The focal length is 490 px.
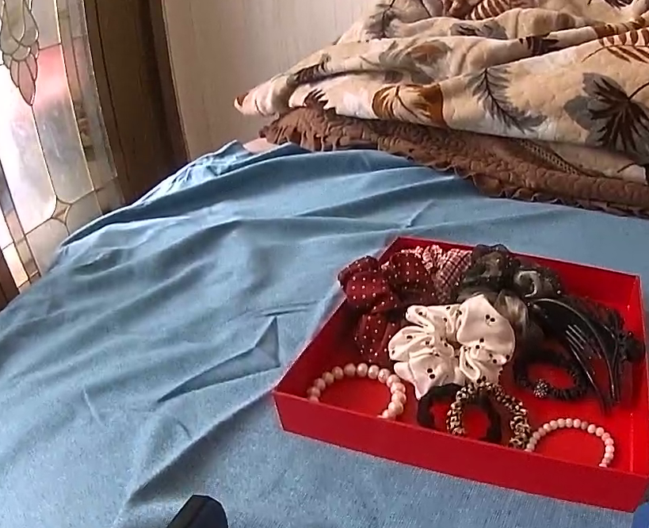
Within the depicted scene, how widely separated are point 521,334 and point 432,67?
0.51m

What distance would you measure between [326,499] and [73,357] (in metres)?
0.31

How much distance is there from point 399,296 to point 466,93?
15.07 inches

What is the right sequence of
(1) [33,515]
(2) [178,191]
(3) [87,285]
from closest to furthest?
1. (1) [33,515]
2. (3) [87,285]
3. (2) [178,191]

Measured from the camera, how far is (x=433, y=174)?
67.7cm

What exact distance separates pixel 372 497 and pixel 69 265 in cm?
53.7

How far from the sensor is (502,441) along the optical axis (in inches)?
10.90

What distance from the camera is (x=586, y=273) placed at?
0.40 metres

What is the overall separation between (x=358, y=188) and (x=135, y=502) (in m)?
0.51

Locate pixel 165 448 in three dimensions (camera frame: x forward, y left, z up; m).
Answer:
(0.302, 0.113, -0.117)

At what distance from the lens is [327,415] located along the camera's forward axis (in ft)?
0.95

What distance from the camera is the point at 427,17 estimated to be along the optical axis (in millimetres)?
853

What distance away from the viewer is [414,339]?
12.89 inches

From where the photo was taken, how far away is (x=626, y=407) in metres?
0.28

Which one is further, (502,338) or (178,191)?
(178,191)

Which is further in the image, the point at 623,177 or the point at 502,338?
the point at 623,177

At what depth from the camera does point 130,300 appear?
0.51 metres

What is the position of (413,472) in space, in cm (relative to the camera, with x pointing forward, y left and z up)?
(27.2, -5.1, -12.6)

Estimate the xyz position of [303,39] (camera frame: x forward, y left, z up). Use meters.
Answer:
(1.082, 0.074, 0.538)

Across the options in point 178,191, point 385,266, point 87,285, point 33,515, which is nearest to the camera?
point 33,515

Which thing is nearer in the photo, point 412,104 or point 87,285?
point 87,285

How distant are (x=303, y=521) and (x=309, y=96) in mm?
736

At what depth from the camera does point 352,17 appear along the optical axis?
1.00 m
